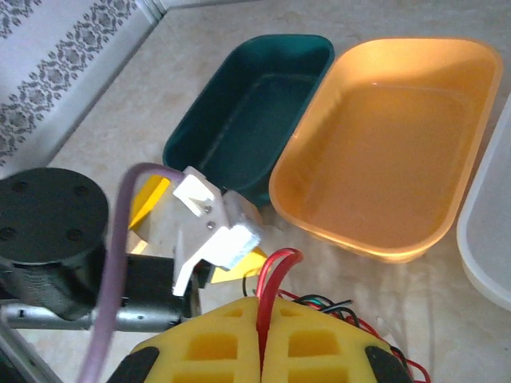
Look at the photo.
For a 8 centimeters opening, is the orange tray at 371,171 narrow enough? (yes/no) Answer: No.
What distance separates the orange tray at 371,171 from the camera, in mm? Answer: 346
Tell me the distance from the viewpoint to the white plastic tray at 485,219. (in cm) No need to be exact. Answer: 28
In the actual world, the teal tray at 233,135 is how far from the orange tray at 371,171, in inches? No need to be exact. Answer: 8
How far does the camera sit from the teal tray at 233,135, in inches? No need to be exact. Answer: 18
